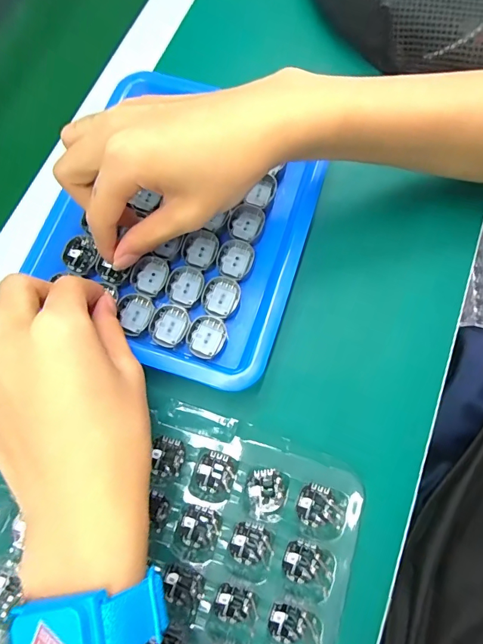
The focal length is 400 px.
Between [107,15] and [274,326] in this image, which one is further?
[107,15]

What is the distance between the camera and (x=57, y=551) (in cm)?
15.9

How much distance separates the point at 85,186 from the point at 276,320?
0.472 ft

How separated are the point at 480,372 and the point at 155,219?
315mm

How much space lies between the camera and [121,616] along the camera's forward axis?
144 millimetres

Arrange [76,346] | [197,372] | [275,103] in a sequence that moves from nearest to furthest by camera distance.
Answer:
1. [76,346]
2. [275,103]
3. [197,372]

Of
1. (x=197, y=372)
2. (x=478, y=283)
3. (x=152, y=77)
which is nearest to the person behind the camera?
(x=197, y=372)

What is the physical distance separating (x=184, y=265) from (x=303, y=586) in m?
0.211

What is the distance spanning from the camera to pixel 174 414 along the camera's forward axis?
0.253 metres

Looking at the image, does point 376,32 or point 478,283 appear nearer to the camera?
point 376,32

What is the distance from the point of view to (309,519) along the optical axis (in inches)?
9.35

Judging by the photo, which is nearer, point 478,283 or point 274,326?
point 274,326

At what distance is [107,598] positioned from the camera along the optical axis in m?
0.145

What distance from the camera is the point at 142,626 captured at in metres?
0.148

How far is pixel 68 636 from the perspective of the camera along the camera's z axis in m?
0.134

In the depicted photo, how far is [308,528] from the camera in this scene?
233mm

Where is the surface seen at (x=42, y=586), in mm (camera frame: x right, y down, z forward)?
(-78, 103, 155)

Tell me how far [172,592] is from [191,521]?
39 mm

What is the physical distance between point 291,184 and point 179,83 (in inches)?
4.83

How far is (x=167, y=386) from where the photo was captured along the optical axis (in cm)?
26.4

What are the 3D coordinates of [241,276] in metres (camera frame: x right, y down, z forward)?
(0.000, -0.032, 0.279)

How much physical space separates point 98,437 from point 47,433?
0.072ft

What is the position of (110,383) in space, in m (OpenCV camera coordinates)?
(-0.060, 0.028, 0.181)
